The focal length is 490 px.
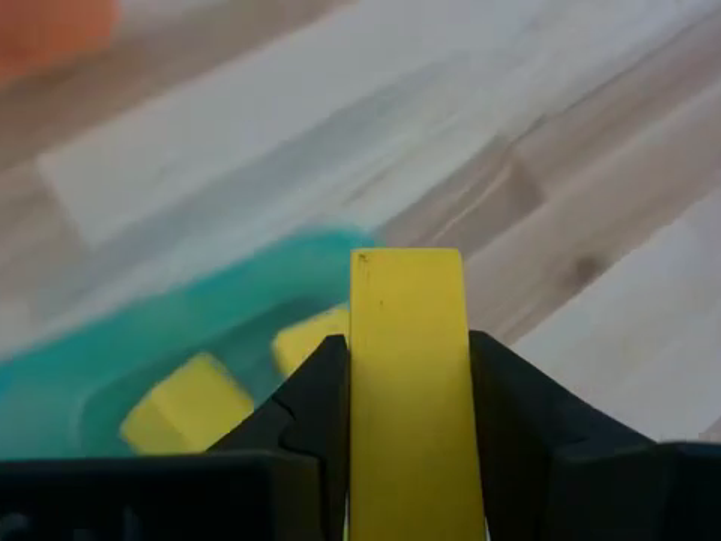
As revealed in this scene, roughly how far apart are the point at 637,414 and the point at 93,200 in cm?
25.8

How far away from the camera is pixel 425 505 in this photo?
0.274ft

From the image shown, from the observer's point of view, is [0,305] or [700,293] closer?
[0,305]

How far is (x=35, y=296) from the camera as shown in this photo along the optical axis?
18.4cm

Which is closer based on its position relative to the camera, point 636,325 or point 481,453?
point 481,453

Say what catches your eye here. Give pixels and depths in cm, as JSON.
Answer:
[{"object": "yellow bar block", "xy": [407, 361], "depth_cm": 9.5}]

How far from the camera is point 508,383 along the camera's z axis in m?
0.081

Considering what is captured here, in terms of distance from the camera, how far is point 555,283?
23.1cm

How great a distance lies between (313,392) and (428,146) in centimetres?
17.7

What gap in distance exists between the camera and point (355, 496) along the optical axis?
0.278 ft

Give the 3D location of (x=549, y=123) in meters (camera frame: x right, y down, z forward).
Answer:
(0.095, -0.074, 0.247)

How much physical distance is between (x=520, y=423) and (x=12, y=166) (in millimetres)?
211

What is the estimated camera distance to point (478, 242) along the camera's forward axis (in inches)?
8.92

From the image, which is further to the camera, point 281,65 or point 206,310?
point 281,65

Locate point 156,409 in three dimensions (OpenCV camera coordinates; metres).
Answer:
(-0.069, 0.047, 0.163)

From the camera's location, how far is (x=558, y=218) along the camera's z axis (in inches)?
9.37

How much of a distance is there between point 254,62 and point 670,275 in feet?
0.747

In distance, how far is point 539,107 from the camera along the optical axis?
0.814ft
